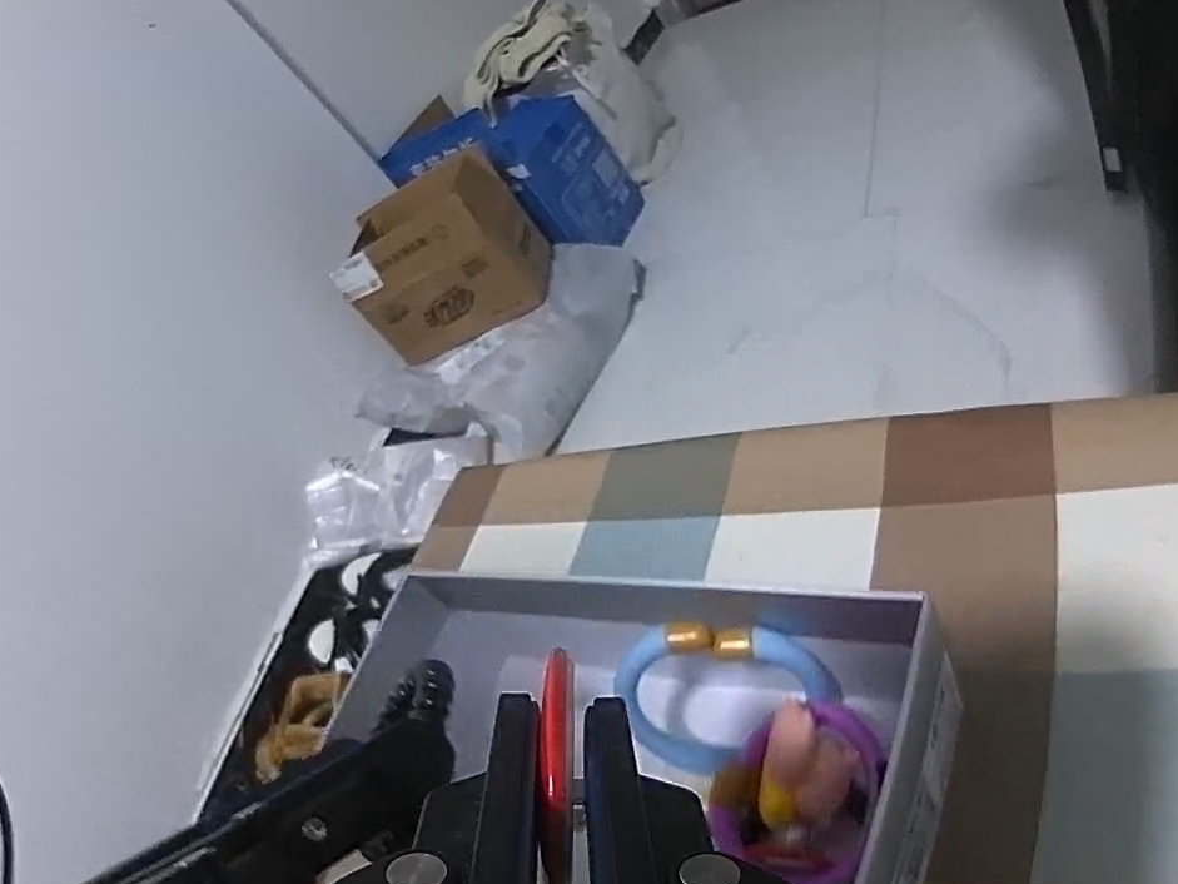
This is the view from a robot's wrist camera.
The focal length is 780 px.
> Is the cardboard box at (x=448, y=257) narrow enough to fit in a gripper that opens to 15 inches? Answer in JSON.
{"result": true}
> Moving the cardboard box at (x=448, y=257) toward the red disc at (x=552, y=754): up or down, as seen in the picture? Answer in JSON.
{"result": "down"}
> With respect to the shallow grey box at (x=496, y=630), does the cardboard box at (x=448, y=257) appear down or up in the frame? Answer in JSON.
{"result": "up"}
> With the camera as the reference point, is the red disc at (x=552, y=754) farther or closer than the shallow grey box at (x=496, y=630)? Answer in JSON.
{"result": "closer"}
> To get the cardboard box at (x=448, y=257) over to the shallow grey box at (x=496, y=630), would it have to move closer to the camera or farther from the camera? Answer in JSON.
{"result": "closer"}
